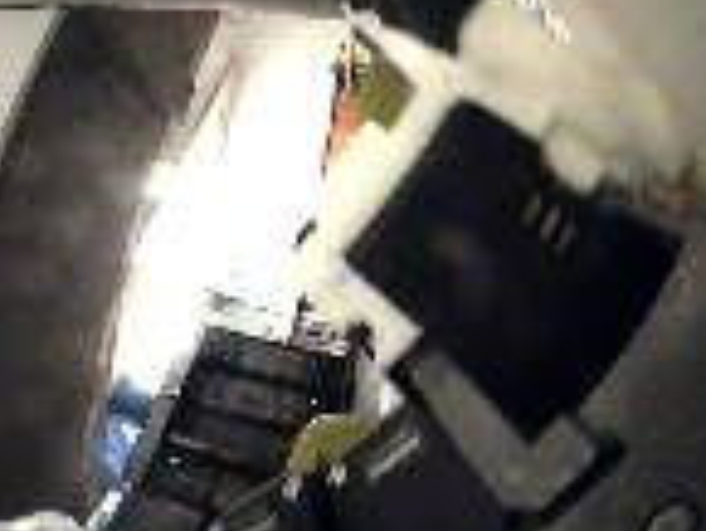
proximity winner the spot at pixel (70, 46) vs the spot at pixel (119, 246): the spot at pixel (70, 46)
point-to-point distance the spot at pixel (119, 246)–the spot at pixel (36, 31): 1.76 metres
nearest pick (the spot at pixel (85, 460), the spot at pixel (36, 31)): the spot at pixel (36, 31)
the spot at pixel (138, 21) depth estimate: 1.74 metres
the spot at pixel (85, 445) depth value: 2.88 metres
viewer distance to the spot at pixel (182, 470): 3.38 metres
the spot at pixel (70, 46) distance from the spot at pixel (138, 21): 0.59 metres
